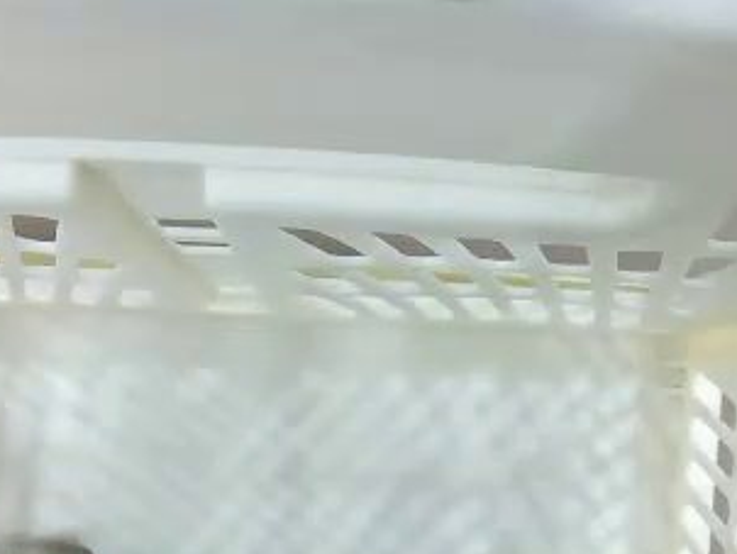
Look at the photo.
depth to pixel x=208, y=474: 23.0 cm.
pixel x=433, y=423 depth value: 22.9 cm.
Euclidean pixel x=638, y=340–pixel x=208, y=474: 12.0 cm.
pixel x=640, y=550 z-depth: 23.3 cm.
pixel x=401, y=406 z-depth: 22.8 cm.
